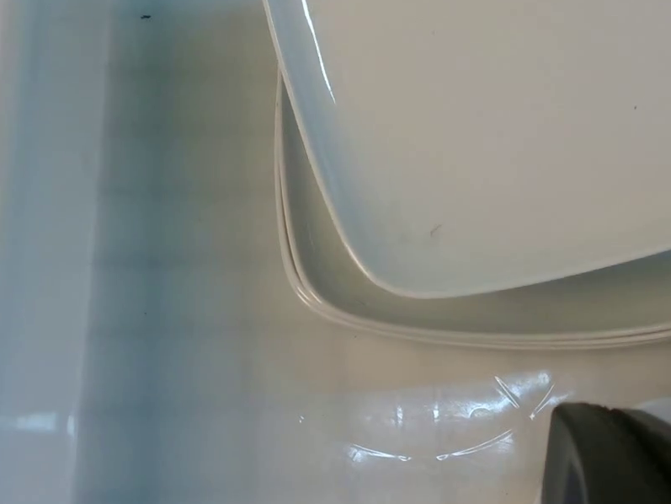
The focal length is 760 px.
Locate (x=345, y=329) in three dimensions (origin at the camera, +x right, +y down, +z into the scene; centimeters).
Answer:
(0.5, 4.0, 39.1)

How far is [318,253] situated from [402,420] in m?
0.093

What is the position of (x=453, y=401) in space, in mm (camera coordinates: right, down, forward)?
(59, 75, 383)

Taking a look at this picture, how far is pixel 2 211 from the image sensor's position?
25.9 cm

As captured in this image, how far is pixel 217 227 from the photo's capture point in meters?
0.406

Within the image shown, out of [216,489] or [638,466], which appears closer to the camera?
[638,466]

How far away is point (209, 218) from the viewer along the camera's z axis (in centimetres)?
40.8

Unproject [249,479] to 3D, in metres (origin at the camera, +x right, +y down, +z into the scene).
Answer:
(-0.040, 0.107, 0.355)

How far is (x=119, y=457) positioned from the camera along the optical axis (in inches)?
13.83

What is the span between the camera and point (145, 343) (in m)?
0.375

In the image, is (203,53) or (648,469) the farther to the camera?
(203,53)

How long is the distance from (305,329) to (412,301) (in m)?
0.058

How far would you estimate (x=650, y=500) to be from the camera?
0.288 feet

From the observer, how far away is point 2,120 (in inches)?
10.60

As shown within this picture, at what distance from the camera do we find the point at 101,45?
44.1 cm

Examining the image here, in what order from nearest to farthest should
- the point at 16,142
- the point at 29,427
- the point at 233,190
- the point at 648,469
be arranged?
the point at 648,469, the point at 16,142, the point at 29,427, the point at 233,190

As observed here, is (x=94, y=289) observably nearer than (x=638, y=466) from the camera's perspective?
No

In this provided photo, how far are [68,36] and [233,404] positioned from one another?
23.4 cm

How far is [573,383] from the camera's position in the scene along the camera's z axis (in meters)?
0.395

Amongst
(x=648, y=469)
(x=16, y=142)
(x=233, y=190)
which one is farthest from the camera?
(x=233, y=190)

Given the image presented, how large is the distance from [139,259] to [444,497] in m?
0.194

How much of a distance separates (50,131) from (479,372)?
26.2 cm

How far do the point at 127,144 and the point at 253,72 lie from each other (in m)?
0.086
